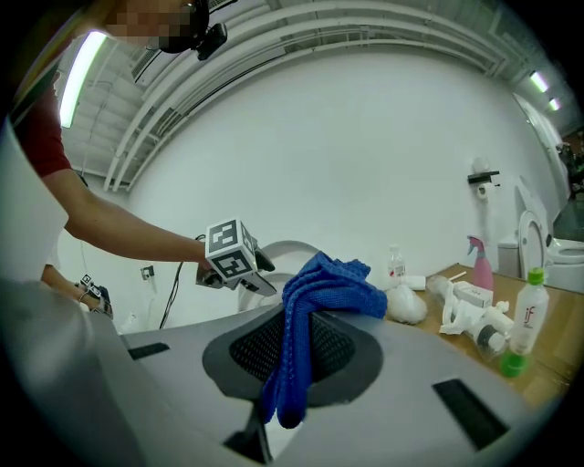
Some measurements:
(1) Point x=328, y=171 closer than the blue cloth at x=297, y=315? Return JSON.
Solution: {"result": false}
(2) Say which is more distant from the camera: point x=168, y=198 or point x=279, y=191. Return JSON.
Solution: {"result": "point x=168, y=198"}
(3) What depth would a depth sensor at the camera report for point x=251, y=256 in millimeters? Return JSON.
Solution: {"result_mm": 182}
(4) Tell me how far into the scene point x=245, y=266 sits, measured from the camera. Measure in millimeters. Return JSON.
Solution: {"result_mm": 180}
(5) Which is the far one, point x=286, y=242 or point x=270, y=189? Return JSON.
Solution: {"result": "point x=270, y=189"}
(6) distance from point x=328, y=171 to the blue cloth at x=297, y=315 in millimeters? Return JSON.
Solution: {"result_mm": 736}
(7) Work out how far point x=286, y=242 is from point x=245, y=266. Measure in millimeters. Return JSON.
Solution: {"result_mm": 233}
